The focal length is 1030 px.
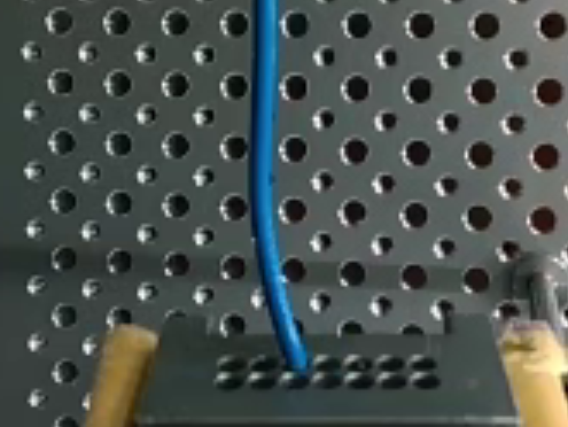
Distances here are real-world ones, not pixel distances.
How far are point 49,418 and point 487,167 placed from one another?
0.175 m

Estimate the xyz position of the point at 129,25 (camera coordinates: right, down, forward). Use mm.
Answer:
(-52, -63, 347)

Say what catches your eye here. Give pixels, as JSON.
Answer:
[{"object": "dark perforated connector block", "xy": [325, 414]}]

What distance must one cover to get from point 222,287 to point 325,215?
43mm

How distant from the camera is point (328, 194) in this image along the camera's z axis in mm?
335

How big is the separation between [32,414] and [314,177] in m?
0.132

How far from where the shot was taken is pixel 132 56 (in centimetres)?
34.3

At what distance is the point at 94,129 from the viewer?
1.146 feet

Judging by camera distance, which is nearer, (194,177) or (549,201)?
(549,201)

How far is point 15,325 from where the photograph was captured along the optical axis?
0.365 m

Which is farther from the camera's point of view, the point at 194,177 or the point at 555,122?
the point at 194,177

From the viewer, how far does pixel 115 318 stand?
35.9 cm

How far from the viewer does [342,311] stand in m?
0.339

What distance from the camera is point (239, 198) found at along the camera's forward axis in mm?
347

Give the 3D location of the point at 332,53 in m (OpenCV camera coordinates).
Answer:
(0.016, -0.052, 0.334)

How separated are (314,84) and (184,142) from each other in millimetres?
50

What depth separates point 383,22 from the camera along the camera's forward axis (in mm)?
325

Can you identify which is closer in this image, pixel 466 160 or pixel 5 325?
pixel 466 160
